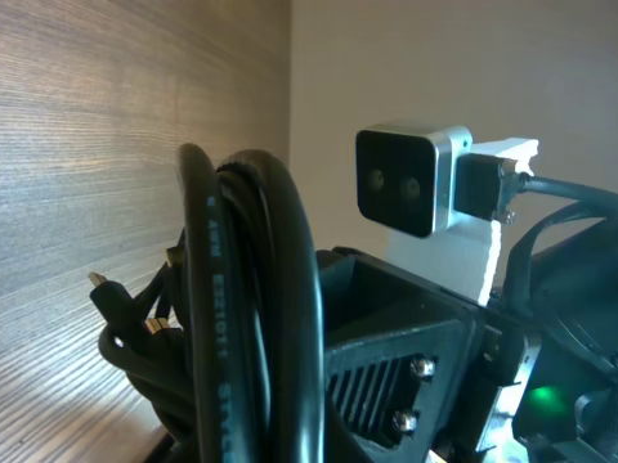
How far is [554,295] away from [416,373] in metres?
0.099

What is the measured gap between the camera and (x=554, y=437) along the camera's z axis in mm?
219

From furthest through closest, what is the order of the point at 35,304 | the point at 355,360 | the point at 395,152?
the point at 35,304
the point at 395,152
the point at 355,360

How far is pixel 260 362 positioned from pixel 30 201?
308mm

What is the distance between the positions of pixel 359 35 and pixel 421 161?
783mm

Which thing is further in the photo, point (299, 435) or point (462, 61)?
point (462, 61)

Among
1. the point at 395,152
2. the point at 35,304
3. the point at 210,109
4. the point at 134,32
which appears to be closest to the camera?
the point at 395,152

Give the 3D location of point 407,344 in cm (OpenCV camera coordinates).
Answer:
(3.0, 3.5, 13.3)

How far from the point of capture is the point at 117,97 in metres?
0.382

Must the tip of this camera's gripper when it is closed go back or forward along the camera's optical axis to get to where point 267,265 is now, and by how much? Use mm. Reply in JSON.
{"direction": "back", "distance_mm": 18}

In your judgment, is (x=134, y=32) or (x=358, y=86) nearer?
(x=134, y=32)

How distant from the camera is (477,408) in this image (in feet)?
0.506

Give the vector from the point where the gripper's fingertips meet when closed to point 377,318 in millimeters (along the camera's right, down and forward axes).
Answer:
(30, -6, 42)

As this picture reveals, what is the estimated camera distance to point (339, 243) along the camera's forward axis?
950mm

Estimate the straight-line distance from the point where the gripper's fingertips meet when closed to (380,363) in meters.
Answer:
0.048

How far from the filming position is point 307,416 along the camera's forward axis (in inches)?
2.54

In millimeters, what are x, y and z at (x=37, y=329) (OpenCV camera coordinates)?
(-215, 78, 313)

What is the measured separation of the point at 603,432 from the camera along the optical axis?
8.42 inches

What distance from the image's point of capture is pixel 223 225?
7.6 cm

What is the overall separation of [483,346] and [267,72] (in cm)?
69.9

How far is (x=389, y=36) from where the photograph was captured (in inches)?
32.87

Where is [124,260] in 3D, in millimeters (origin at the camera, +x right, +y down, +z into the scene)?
(-188, 29, 410)

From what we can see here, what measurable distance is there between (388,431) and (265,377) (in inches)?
3.62

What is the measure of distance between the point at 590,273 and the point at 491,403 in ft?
0.275

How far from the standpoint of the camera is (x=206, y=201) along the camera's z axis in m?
0.079

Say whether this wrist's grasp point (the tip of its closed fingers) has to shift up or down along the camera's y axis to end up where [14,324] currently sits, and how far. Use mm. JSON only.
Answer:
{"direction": "down", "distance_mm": 36}
